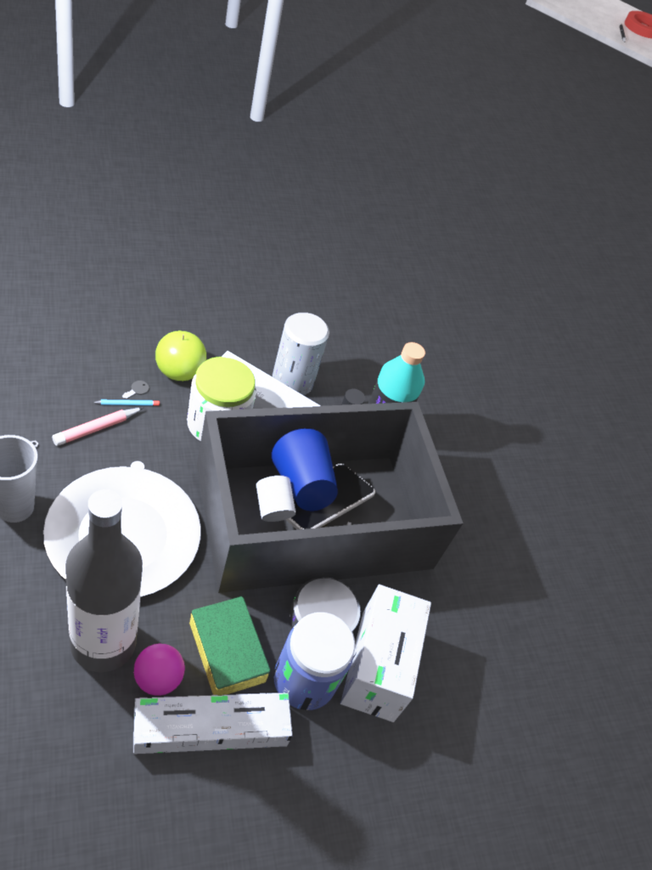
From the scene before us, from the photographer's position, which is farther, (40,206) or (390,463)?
(40,206)

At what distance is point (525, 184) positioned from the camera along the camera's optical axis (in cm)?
179.5

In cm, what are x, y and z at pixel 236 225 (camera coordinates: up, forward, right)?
(38.0, 150.1, -16.3)

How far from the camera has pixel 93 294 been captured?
132.0cm

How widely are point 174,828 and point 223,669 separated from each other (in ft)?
0.564

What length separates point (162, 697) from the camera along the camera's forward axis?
91.7cm

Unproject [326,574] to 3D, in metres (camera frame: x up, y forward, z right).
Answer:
(-0.182, 1.077, 0.001)

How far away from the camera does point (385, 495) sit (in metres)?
1.195

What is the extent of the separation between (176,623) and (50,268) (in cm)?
65.0

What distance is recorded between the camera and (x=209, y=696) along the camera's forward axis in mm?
929

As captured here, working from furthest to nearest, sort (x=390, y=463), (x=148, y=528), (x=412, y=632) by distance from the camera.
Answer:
(x=390, y=463) → (x=148, y=528) → (x=412, y=632)

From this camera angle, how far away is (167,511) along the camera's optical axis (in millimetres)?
1096

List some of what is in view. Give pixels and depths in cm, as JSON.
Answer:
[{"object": "marker", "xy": [93, 426], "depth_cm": 114.7}, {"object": "box", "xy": [211, 722], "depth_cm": 91.2}]

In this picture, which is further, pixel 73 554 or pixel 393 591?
pixel 393 591

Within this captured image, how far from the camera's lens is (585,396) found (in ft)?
4.661

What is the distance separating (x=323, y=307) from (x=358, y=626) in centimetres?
58.5

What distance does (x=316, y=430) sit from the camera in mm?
1139

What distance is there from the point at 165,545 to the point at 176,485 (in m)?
0.088
